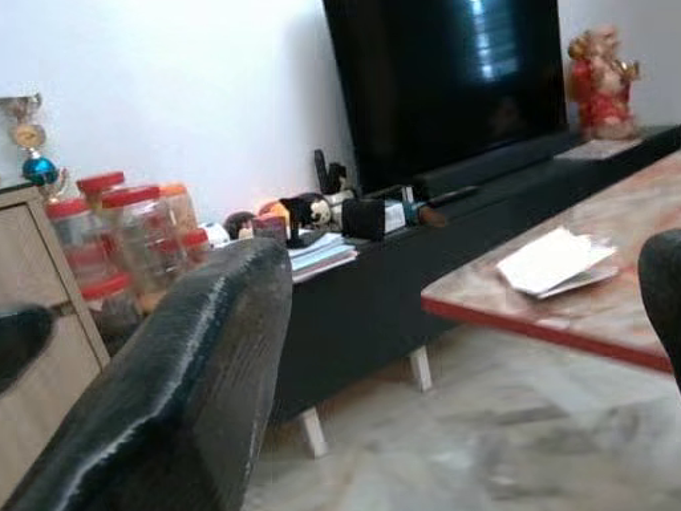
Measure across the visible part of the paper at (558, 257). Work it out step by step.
Real size ≈ 9.5 cm
Endpoints: (510, 283), (592, 239)
Apparent size = √((592 − 510)² + (283 − 239)²) = 93 px
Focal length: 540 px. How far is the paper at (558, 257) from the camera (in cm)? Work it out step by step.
Distance = focal length × real size / apparent size = 540 × 9.5 / 93 = 55.2 cm
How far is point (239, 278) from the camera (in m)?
0.07
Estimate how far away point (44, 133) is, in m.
1.20
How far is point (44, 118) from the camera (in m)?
1.20
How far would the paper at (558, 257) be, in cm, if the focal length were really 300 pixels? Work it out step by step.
Distance = focal length × real size / apparent size = 300 × 9.5 / 93 = 30.6 cm
